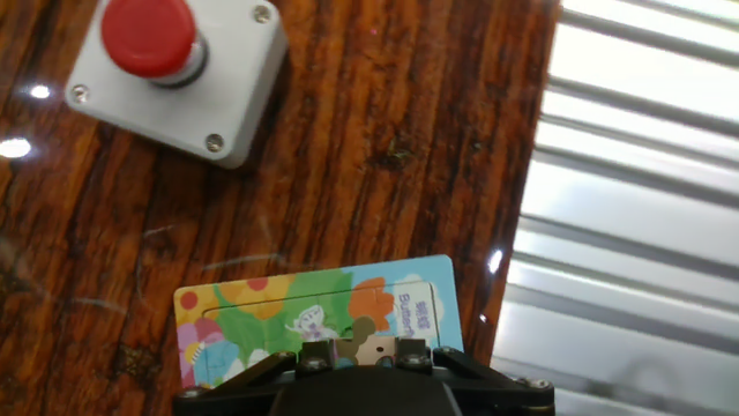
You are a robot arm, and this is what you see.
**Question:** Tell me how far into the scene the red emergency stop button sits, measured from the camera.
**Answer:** 18.7 centimetres

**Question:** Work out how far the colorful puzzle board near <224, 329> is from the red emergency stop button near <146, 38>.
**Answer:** 15.3 centimetres

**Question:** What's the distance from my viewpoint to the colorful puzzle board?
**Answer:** 27.5 centimetres

